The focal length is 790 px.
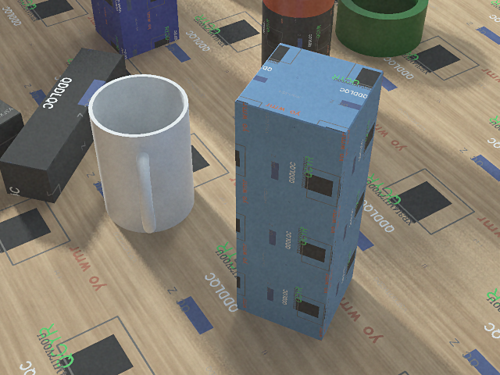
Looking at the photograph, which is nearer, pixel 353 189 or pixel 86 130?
pixel 353 189

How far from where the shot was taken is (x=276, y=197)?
0.517 m

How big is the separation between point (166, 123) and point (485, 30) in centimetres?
42.1

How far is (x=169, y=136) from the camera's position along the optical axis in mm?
616

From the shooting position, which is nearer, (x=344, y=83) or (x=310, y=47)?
(x=344, y=83)

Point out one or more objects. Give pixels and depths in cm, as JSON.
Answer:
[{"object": "mug", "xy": [144, 151], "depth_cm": 61.4}]

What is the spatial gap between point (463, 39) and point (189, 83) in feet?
1.031

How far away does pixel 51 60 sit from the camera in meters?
0.856

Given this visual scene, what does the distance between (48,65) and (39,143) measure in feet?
0.585

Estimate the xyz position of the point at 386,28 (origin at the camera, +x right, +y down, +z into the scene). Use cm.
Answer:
(14.4, -16.8, 83.7)

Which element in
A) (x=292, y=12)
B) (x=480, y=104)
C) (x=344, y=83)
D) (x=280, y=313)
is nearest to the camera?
(x=344, y=83)

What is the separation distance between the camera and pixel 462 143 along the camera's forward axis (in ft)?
2.505

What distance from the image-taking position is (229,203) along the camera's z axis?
0.705 meters

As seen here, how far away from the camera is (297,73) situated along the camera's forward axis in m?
0.497

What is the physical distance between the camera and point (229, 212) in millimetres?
697

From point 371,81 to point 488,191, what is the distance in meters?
0.275

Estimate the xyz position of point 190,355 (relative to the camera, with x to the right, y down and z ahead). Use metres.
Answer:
(-0.045, 0.126, 0.592)

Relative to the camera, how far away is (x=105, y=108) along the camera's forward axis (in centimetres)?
65.7
